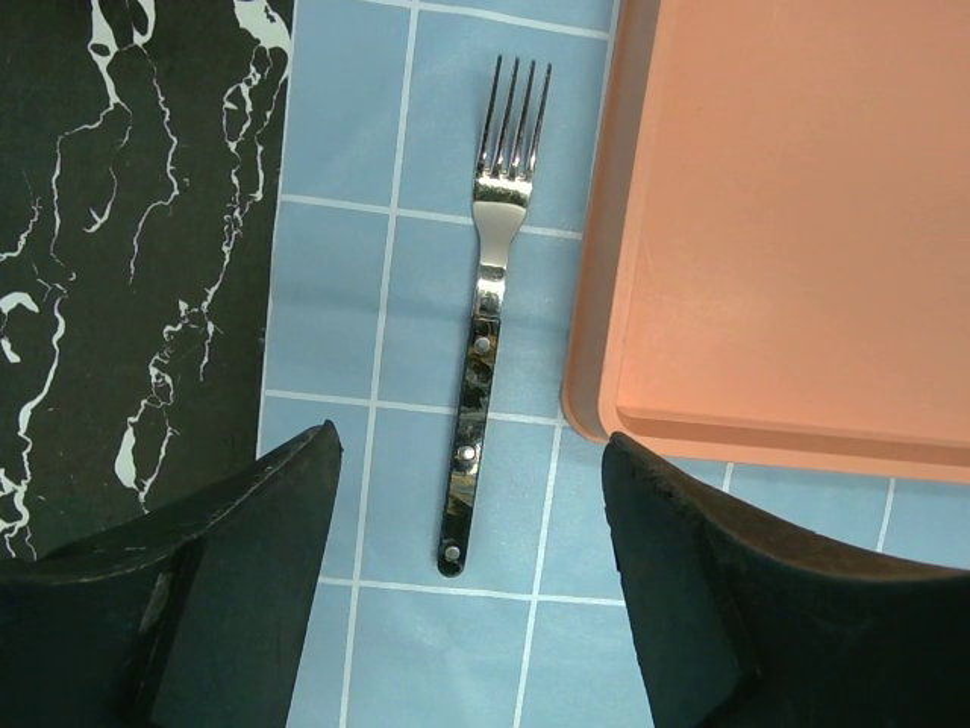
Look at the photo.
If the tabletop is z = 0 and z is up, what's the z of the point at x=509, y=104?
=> About 0.0 cm.
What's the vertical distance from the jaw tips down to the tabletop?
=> About 10.8 cm.
